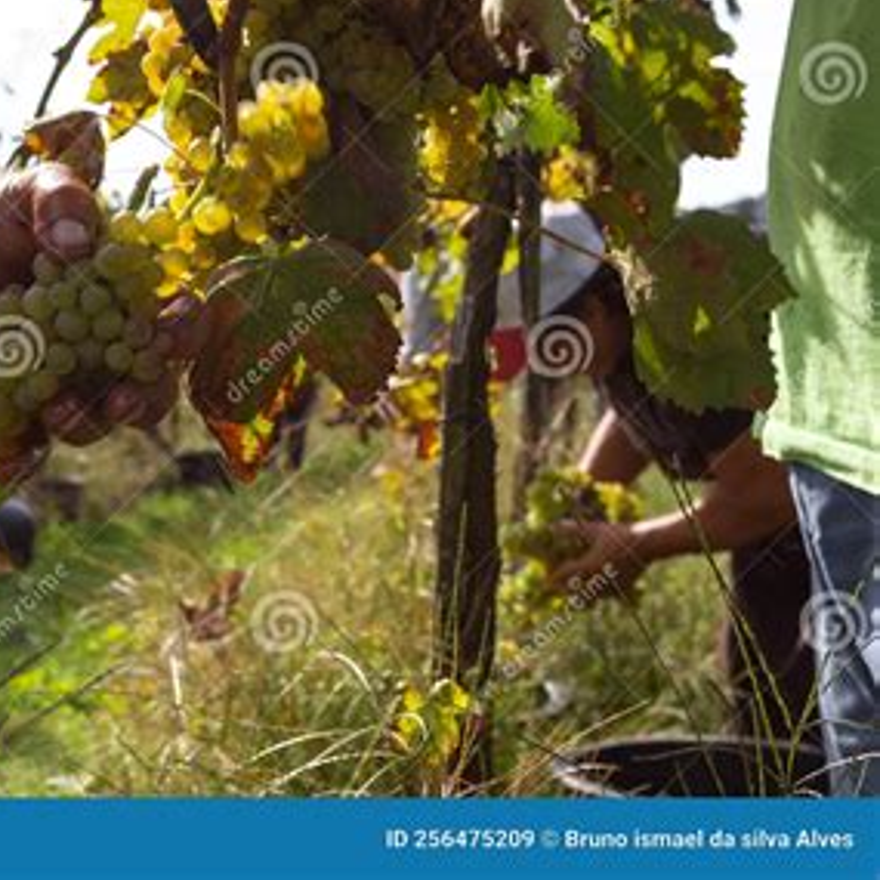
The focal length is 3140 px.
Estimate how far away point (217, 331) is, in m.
2.338
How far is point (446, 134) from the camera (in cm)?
267.6
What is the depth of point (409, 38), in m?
2.515
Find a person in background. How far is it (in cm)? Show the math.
Position in the image: (683, 458)
Opposite edges: (548, 211), (807, 724)
Apparent size = √((807 − 548)² + (724 − 211)²) = 575 px
True size ≈ 85.0 cm
Distance from the camera = focal length × true size ÷ apparent size = 3140 × 85.0 ÷ 575 = 464.2 cm
